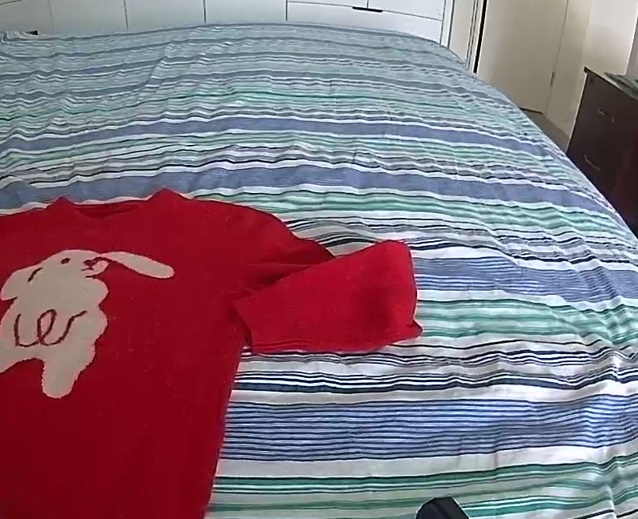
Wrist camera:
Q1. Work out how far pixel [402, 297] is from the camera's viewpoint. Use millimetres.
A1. about 454 millimetres

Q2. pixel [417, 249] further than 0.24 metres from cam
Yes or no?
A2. yes

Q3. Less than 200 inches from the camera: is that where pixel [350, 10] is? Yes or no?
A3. yes

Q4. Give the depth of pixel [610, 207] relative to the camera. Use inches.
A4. about 31.3 inches

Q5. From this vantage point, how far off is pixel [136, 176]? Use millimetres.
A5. about 657 millimetres

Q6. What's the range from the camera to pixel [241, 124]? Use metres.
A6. about 0.814 metres

